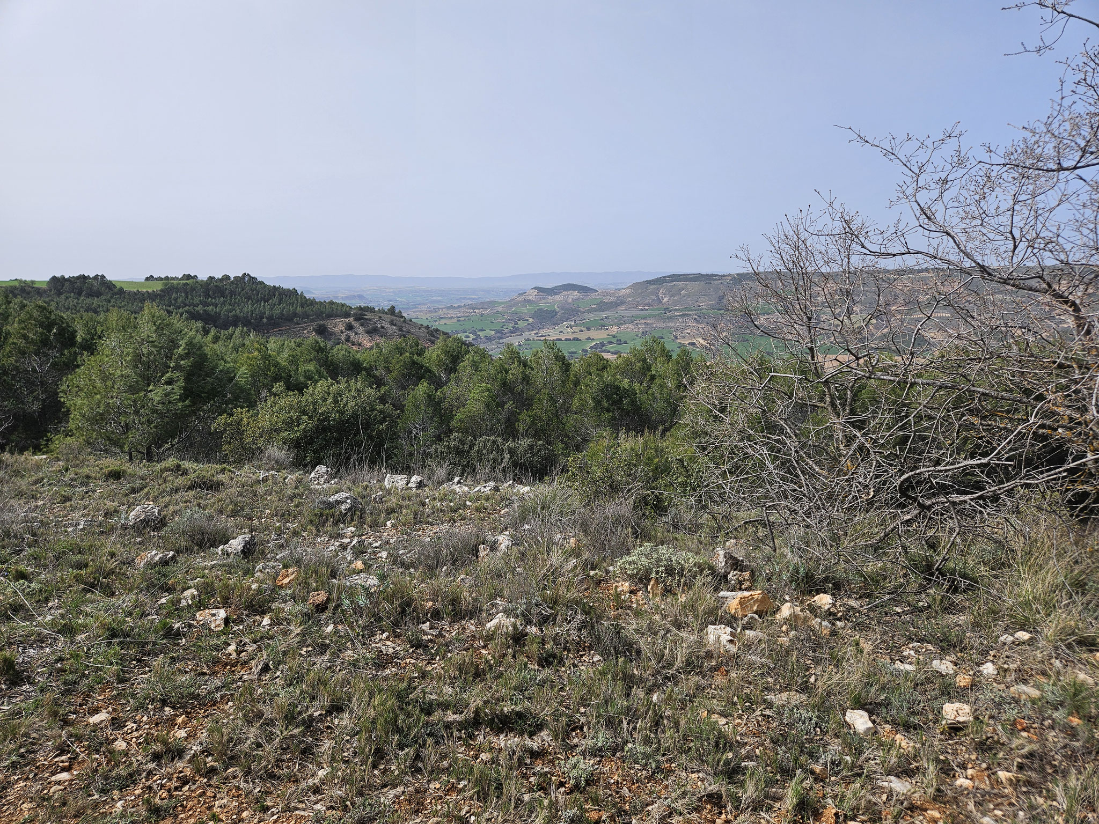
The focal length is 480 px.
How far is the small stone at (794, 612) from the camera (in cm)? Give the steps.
Opposite edges: (777, 611), (813, 619)
Real size ≈ 28.3 cm
Apparent size = √((813 - 777)² + (619 - 611)²) = 37 px
Distance from the camera = focal length · real size / apparent size = 480 · 28.3 / 37 = 367.1 cm
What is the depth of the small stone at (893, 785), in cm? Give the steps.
Opposite edges: (879, 780), (911, 791)
Real size ≈ 15.8 cm
Apparent size = √((911 - 879)² + (791 - 780)²) = 34 px
Distance from the camera = focal length · real size / apparent size = 480 · 15.8 / 34 = 223.1 cm
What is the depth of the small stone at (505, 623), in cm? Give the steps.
Opposite edges: (485, 625), (520, 630)
Real size ≈ 27.7 cm
Apparent size = √((520 - 485)² + (630 - 625)²) = 35 px
Distance from the camera = focal length · real size / apparent size = 480 · 27.7 / 35 = 379.9 cm
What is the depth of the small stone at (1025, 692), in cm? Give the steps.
Opposite edges: (1010, 687), (1040, 696)
Real size ≈ 17.8 cm
Apparent size = √((1040 - 1010)² + (696 - 687)²) = 31 px
Distance from the camera = focal length · real size / apparent size = 480 · 17.8 / 31 = 275.6 cm
